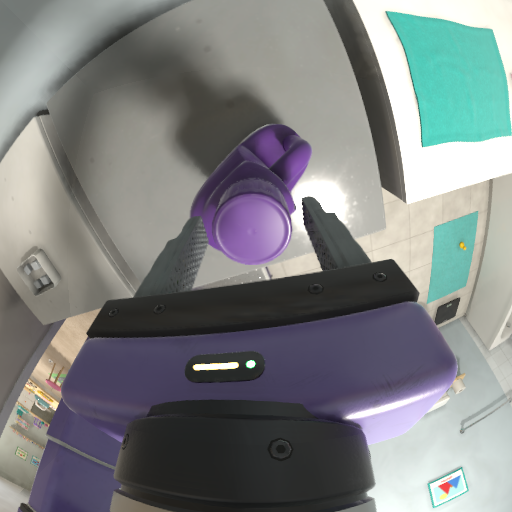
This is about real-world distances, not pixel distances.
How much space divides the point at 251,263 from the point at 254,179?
0.066 m

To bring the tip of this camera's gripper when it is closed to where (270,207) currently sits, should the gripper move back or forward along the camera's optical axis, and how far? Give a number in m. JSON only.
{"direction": "back", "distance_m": 0.027}

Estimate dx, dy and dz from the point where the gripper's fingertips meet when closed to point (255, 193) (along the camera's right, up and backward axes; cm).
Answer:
(0.2, 1.3, 3.2)

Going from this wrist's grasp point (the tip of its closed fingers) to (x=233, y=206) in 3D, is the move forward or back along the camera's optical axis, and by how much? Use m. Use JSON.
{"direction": "back", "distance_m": 0.028}

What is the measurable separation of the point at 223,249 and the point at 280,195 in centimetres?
5.9

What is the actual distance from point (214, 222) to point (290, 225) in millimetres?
52

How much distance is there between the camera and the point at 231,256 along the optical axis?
6.92 inches

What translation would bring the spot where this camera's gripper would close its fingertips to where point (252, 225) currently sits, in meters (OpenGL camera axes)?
(0.000, -0.007, 0.021)

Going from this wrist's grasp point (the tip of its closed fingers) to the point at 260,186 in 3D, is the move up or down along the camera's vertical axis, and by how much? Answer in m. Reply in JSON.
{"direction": "up", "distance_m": 0.021}

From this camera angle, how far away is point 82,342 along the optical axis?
2128mm

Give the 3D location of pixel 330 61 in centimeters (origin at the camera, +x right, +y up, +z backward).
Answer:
(12.9, 33.6, -30.5)

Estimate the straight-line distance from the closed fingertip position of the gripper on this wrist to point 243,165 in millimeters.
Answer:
53

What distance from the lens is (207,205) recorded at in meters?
0.223

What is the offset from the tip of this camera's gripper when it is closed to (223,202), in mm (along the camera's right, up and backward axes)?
(-19, 8, 27)

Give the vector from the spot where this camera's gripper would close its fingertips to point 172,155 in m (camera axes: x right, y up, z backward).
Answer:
(-0.152, 0.158, -0.215)

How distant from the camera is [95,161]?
39.4 cm

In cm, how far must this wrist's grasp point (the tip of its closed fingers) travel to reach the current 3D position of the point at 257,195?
3.4

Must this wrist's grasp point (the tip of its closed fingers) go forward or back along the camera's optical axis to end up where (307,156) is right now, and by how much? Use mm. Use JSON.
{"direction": "forward", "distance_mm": 24}

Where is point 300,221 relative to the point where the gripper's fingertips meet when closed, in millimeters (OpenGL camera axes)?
(91, 41, -285)

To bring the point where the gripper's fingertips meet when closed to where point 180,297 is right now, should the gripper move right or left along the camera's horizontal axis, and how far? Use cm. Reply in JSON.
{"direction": "left", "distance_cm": 2.3}
